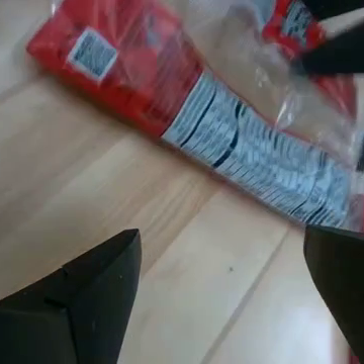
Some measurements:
In the wrist camera image, the vertical offset of the packet at (199,112) from the gripper's pointing line is 1.5 in up.
Ignoring sideways offset, the packet at (199,112) is ahead of the fingertips along the gripper's axis by 1.8 in.
Centering the tool tip on the packet at (199,112) calls for a sideways translation of 0.3 in to the left.
